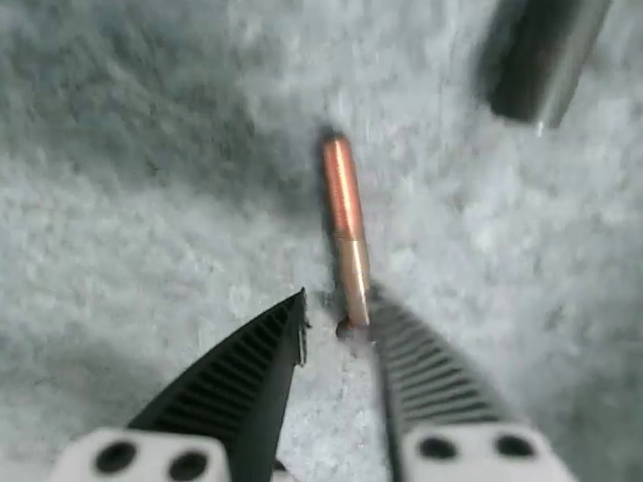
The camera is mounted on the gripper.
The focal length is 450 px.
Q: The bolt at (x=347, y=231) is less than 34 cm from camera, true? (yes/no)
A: yes
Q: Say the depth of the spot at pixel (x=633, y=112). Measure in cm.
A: 12.9 cm
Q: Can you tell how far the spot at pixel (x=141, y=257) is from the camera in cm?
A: 15.7 cm
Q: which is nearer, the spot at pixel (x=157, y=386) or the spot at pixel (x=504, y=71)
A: the spot at pixel (x=504, y=71)
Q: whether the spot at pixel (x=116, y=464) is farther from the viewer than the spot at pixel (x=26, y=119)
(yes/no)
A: no
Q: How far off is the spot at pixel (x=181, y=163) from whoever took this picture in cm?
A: 14.3 cm
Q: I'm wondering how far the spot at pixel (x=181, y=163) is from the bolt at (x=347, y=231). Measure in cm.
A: 5.6 cm
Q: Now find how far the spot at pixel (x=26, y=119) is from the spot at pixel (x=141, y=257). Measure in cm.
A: 5.4 cm
